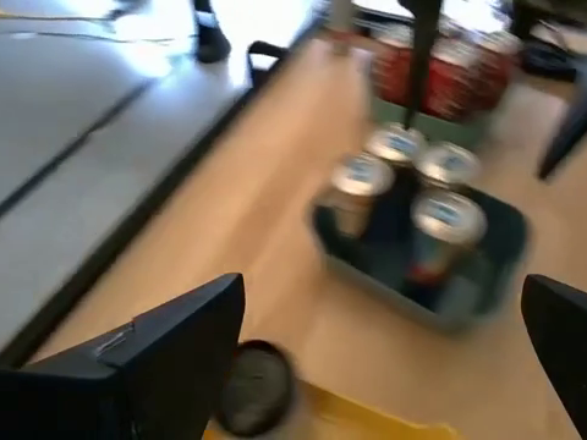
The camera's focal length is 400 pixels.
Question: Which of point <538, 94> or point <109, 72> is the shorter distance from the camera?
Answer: point <538, 94>

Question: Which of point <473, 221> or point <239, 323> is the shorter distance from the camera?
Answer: point <239, 323>

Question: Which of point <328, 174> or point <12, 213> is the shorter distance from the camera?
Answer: point <328, 174>

